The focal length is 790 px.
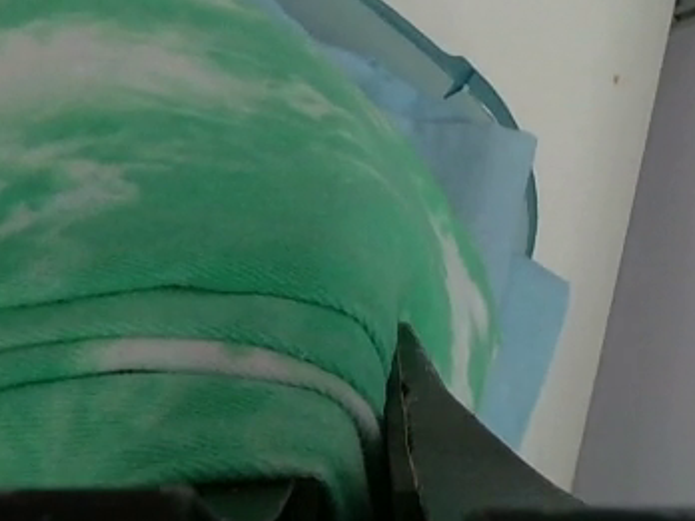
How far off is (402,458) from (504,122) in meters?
0.345

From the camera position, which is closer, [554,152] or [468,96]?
[468,96]

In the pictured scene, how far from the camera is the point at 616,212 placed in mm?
577

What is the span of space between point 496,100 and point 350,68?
0.084m

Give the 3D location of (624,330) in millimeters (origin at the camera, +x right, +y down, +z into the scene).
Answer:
(206, 52, 576)

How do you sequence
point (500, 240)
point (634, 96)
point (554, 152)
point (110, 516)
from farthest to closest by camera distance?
point (634, 96), point (554, 152), point (500, 240), point (110, 516)

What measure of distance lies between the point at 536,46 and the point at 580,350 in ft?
0.716

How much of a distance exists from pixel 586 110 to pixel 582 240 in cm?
10.0

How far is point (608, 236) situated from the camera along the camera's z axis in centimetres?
57.0

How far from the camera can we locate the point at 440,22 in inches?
19.95

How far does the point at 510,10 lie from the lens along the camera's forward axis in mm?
543

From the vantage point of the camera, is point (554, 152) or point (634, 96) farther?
point (634, 96)

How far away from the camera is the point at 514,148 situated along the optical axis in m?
0.388

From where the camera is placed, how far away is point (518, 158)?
1.276ft

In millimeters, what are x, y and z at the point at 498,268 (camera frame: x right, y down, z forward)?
(72, 4, 373)

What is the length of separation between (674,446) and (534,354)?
8.25 inches

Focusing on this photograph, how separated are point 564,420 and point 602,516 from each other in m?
0.517

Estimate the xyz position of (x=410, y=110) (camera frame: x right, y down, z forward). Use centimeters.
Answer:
(3.3, -7.8, 40.1)

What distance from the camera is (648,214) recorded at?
1.969ft

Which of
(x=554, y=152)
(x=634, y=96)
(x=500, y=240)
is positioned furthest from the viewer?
(x=634, y=96)

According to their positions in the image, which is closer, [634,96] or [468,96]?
[468,96]

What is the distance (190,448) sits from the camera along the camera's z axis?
0.304ft

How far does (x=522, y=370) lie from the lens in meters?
0.375
